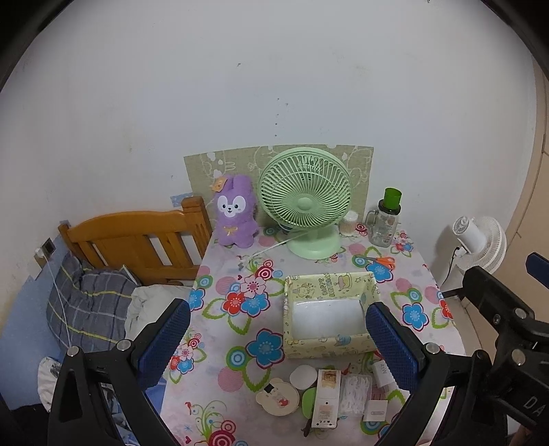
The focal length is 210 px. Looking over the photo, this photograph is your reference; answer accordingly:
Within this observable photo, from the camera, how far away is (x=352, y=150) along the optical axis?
1.902ft

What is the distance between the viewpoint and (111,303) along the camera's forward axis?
2.234 feet

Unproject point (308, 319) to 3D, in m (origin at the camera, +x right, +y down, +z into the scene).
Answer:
(0.072, 0.181, 0.453)

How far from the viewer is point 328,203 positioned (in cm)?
44.2

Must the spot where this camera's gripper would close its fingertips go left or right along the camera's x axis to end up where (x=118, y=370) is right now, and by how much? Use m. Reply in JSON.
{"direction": "left", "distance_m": 0.056}

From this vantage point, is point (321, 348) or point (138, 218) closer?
point (321, 348)

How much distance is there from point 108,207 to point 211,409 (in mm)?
852

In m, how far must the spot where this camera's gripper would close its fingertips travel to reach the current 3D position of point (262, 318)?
0.379

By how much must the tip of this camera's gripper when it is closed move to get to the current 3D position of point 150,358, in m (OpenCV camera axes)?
(-0.051, 0.013, -0.066)

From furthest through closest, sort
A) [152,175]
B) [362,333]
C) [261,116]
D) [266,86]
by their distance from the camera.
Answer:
[152,175] > [261,116] > [266,86] > [362,333]

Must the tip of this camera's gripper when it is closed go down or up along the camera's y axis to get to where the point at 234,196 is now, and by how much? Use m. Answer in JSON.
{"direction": "up", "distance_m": 0.164}

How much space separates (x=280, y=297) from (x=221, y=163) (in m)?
0.434

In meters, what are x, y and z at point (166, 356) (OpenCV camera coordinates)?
(-0.051, 0.054, 0.078)

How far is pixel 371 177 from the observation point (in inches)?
24.93

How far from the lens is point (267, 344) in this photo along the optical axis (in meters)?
0.423

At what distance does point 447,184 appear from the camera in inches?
24.35

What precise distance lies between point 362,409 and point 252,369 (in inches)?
9.38

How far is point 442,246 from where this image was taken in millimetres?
826

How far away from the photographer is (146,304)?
1.890 ft

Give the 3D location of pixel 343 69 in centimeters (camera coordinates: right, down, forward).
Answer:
(18.2, -47.0, 41.7)

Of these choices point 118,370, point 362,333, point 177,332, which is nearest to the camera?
point 118,370

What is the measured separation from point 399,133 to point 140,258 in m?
1.149

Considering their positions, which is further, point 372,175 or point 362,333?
point 372,175

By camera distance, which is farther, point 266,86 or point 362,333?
point 266,86

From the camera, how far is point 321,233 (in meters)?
0.666

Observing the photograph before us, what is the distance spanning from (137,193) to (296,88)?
2.149ft

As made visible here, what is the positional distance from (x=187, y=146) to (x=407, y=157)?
0.717m
